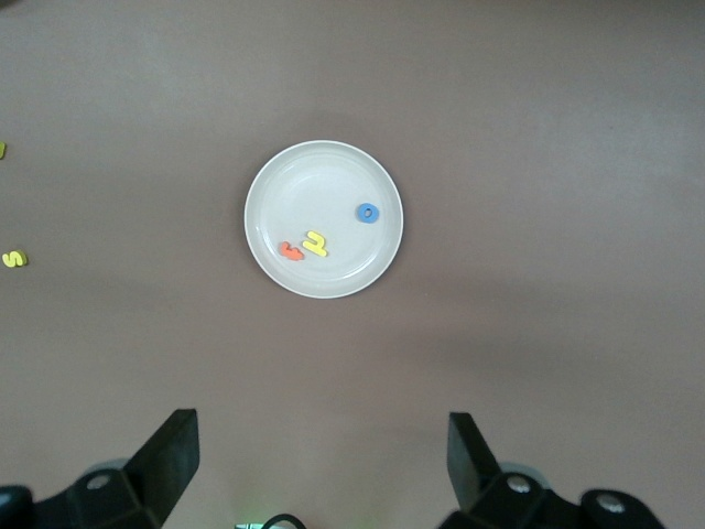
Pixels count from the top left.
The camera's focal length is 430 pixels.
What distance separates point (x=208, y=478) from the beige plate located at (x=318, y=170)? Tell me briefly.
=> The distance of point (x=208, y=478) from the beige plate located at (x=318, y=170) is about 49.0 centimetres.
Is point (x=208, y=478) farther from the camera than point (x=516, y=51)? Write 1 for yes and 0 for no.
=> 1
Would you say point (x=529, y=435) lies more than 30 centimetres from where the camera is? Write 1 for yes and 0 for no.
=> 1
